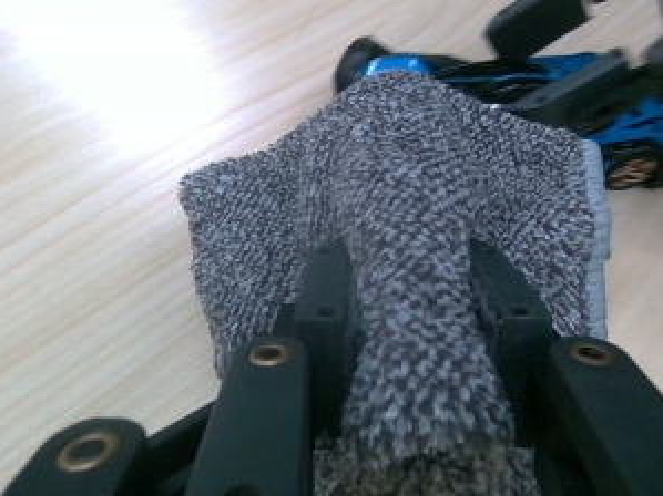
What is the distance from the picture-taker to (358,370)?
66 mm

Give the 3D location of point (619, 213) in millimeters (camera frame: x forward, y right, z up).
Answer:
(195, 121, 14)

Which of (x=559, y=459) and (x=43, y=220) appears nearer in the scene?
(x=559, y=459)

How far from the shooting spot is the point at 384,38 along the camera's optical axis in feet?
0.87

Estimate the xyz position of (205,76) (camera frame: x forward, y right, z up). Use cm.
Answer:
(24.6, -6.3, 8.7)

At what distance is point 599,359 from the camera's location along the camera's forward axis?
61 millimetres

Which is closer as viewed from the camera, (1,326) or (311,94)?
(1,326)

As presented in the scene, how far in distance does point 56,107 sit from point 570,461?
0.25 meters

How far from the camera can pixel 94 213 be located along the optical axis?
19.7cm

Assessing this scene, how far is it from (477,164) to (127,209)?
0.493ft

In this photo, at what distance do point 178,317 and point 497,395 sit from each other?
0.13m

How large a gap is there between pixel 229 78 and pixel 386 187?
19.0 centimetres

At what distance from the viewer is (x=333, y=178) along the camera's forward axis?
0.312 feet

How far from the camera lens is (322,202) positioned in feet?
0.32

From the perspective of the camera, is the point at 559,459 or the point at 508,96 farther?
the point at 508,96

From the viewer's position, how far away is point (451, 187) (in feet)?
0.27

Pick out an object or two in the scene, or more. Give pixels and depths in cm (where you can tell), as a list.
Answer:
- cloth (409, 257): 7.2 cm
- car (621, 127)

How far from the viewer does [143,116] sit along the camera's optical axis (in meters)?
0.23
